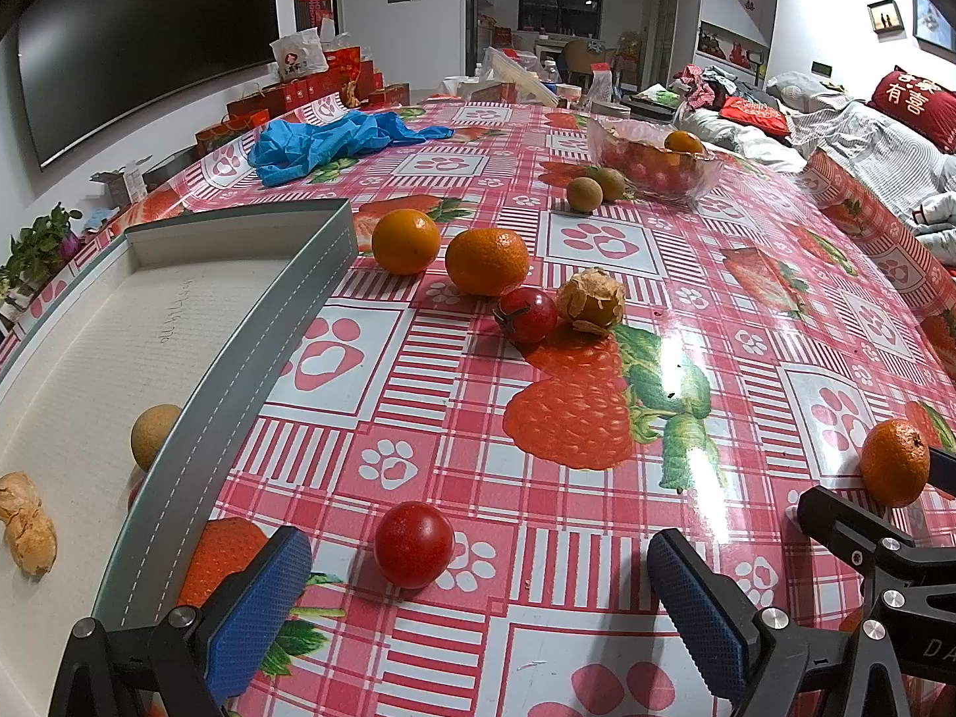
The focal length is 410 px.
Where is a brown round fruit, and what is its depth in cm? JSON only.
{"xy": [582, 191], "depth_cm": 23.4}
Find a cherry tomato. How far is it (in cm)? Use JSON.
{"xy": [414, 536], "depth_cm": 9.7}
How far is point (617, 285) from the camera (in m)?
0.15
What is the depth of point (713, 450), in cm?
13.4
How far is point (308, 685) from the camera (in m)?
0.09
